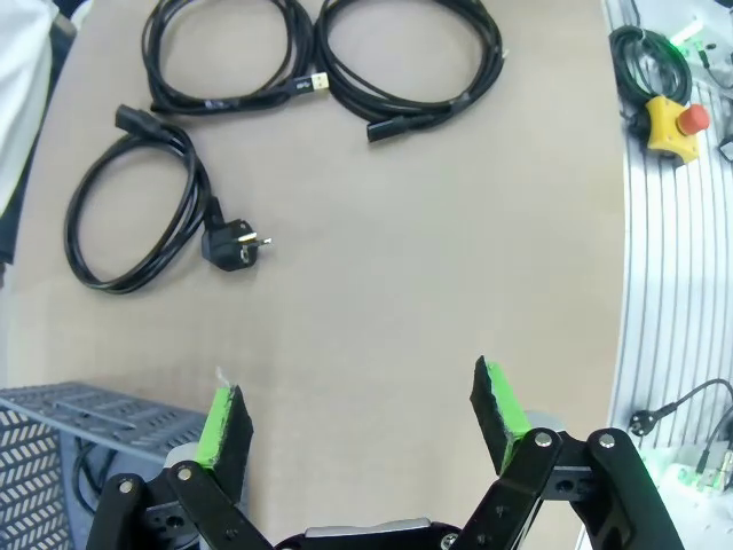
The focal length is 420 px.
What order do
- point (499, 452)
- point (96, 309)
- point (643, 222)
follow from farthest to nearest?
point (643, 222)
point (96, 309)
point (499, 452)

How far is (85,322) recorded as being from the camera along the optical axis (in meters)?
0.318

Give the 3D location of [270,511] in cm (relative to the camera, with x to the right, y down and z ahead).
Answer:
(-8.2, 19.4, 30.8)

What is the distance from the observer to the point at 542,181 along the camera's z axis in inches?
12.93

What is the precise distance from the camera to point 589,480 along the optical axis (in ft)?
0.292

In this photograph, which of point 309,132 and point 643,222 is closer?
point 309,132

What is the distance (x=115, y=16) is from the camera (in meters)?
0.339

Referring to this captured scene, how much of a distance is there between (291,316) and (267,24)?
0.276 metres

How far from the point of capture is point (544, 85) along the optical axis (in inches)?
13.20

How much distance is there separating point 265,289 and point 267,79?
18.6cm

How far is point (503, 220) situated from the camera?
0.326 metres

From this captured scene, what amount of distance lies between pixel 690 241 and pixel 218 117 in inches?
24.37

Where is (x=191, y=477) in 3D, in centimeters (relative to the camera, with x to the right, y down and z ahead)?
(-4.3, 4.8, 8.8)

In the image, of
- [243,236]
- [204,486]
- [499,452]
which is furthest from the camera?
[243,236]

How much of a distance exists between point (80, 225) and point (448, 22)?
0.398m

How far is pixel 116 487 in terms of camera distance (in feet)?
0.269

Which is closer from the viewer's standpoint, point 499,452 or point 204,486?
point 204,486

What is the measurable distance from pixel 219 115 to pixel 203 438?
306 mm

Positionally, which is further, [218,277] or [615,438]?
[218,277]

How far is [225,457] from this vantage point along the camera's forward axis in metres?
0.104

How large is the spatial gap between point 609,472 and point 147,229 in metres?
0.360

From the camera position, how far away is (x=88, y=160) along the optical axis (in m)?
0.328

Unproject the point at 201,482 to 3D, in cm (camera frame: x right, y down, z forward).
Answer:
(-4.0, 4.9, 8.7)
